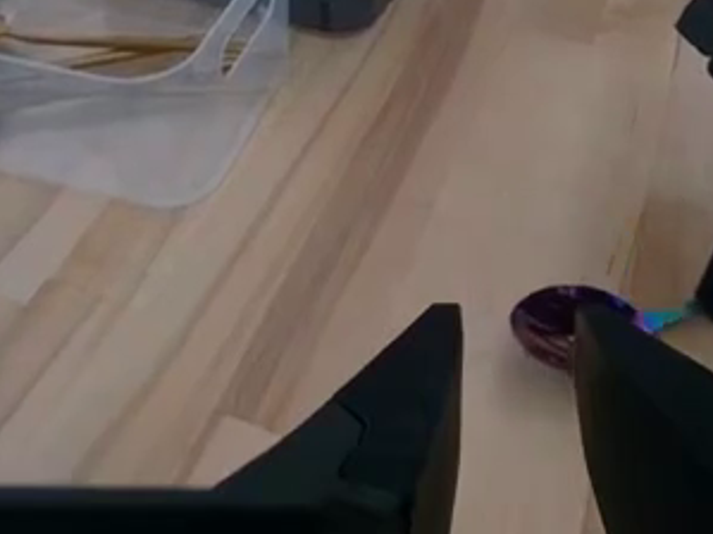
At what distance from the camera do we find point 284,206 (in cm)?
35.6

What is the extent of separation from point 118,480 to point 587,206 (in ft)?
0.733

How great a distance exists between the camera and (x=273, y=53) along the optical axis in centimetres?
38.2

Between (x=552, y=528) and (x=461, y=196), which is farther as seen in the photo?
(x=461, y=196)

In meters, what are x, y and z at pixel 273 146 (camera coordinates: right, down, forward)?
(-0.039, -0.058, 0.378)

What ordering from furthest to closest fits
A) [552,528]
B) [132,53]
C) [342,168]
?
[132,53]
[342,168]
[552,528]

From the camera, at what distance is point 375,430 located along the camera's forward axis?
0.070m

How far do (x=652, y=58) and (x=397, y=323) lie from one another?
22.3 centimetres

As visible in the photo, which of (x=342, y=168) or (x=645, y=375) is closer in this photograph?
(x=645, y=375)

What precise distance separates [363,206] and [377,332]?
6.7 centimetres

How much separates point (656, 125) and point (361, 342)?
0.638 feet

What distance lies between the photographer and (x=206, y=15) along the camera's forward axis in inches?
17.27

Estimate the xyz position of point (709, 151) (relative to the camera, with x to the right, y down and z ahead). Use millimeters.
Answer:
(177, -58, 365)

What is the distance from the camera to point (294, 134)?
0.382 meters

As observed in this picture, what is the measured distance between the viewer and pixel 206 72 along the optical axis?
32.1 cm

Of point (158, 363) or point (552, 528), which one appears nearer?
point (552, 528)

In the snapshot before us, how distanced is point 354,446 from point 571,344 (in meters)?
0.239

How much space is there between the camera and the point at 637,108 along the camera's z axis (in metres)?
0.386

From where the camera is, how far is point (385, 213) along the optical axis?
350 mm

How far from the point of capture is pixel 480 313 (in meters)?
0.317

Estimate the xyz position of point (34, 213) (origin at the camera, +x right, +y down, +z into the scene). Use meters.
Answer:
(-0.140, -0.024, 0.359)

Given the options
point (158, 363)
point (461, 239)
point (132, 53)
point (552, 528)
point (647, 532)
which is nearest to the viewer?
point (647, 532)

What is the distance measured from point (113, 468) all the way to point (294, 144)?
0.549 feet
